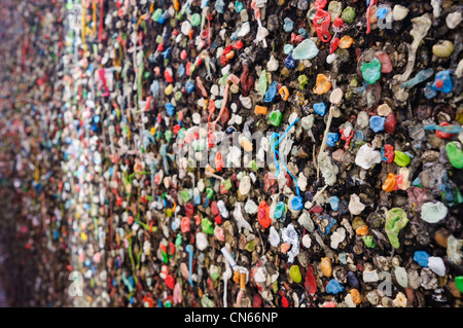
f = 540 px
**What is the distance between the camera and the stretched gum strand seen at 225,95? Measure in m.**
The depth is 0.805 meters.

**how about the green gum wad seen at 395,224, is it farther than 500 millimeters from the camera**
yes

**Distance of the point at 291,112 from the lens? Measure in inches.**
28.4 inches from the camera.

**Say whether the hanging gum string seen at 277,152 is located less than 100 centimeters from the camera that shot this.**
yes

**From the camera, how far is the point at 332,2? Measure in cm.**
Roughly 66.5 centimeters from the viewpoint.

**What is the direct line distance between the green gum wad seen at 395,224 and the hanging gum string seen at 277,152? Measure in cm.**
Looks like 19.3 centimeters.

